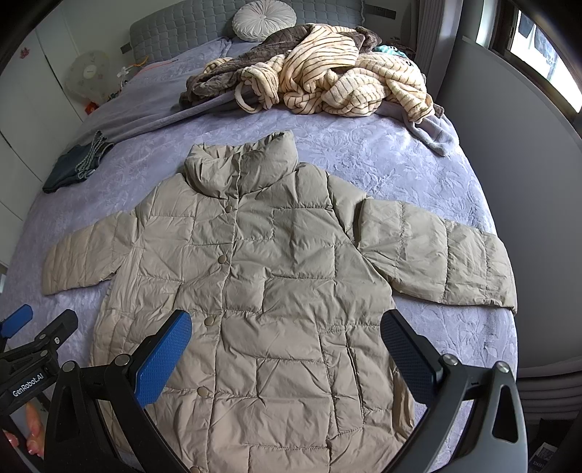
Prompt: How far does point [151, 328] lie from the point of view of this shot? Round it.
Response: Approx. 27 cm

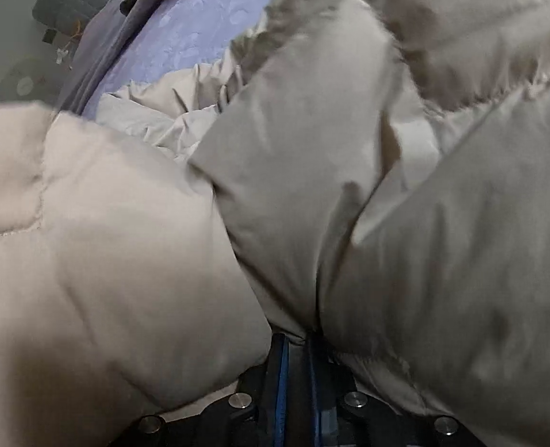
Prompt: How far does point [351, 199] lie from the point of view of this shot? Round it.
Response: Approx. 9 cm

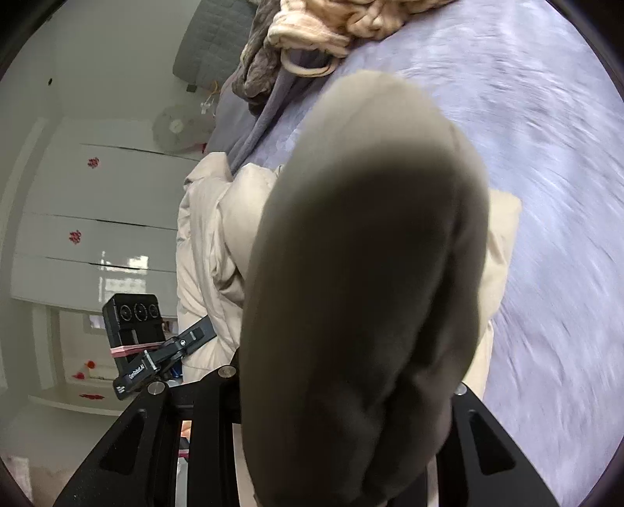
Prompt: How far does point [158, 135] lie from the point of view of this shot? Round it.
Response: Approx. 152 cm

